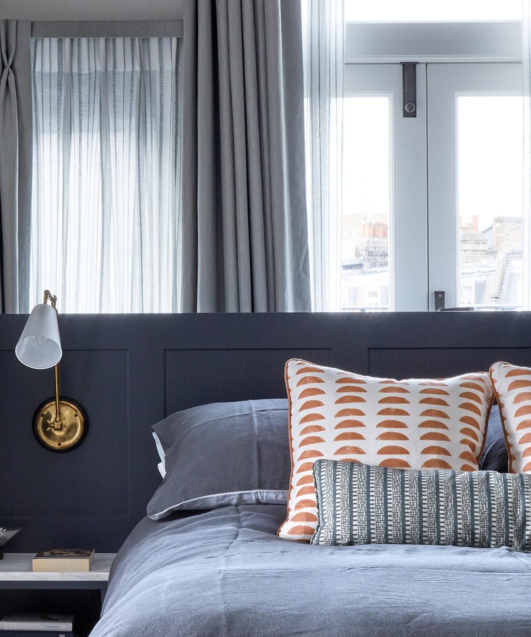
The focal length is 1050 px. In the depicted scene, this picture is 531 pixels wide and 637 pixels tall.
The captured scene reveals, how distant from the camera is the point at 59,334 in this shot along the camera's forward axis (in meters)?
3.16

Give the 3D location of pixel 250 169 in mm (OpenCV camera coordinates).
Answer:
(-49, -473, 3298)

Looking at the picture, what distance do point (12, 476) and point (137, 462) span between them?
15.4 inches

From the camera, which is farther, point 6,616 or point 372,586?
point 6,616

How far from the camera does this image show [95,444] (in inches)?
131

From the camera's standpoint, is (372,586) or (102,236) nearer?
(372,586)

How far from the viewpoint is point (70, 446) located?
331cm

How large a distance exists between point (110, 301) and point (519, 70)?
5.20 ft

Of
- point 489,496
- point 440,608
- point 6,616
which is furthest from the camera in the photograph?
point 6,616

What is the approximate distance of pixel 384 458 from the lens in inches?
105

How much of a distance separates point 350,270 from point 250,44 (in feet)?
2.67

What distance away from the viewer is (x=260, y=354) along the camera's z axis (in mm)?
3325

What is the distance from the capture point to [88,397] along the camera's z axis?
333cm

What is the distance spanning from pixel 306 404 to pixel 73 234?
107cm

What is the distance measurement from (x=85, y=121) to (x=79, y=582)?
1.45 metres

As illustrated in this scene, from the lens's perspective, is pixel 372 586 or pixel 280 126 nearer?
pixel 372 586

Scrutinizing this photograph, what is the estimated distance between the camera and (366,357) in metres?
3.34

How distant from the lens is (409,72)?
11.5 feet

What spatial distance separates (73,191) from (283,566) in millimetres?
1690

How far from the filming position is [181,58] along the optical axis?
3.37m

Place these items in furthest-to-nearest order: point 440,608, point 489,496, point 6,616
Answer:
point 6,616, point 489,496, point 440,608

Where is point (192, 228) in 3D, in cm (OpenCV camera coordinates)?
(-23, -29, 332)

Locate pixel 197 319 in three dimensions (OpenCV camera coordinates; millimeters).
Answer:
(-214, 3, 3325)
